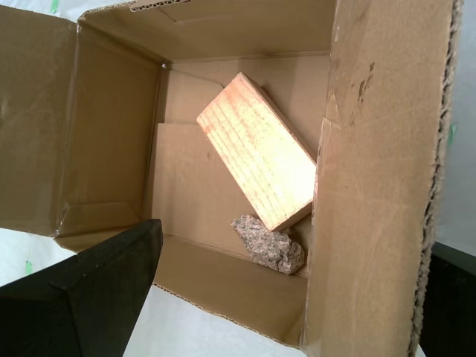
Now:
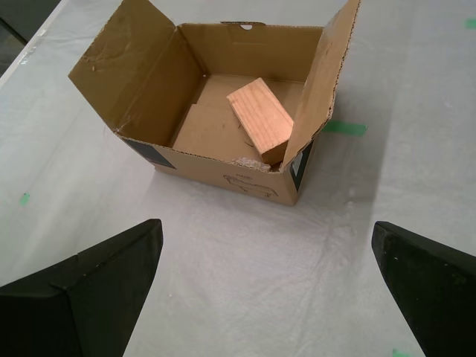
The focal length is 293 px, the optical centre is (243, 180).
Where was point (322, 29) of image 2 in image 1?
out of view
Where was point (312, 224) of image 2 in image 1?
hidden
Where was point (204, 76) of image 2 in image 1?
[164, 68]
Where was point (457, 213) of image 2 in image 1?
out of view
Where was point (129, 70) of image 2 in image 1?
[29, 142]
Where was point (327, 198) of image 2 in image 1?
hidden
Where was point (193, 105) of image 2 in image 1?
[160, 126]
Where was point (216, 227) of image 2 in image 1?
hidden
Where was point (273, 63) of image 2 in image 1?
[257, 37]
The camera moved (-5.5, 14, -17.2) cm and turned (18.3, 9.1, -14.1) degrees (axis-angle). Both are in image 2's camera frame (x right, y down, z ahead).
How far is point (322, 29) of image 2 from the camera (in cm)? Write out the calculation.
Same point in image 1: out of view, so can't triangulate
Depth ≈ 35.1 cm
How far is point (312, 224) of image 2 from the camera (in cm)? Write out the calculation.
Same point in image 1: hidden, so can't triangulate
Depth ≈ 36.3 cm
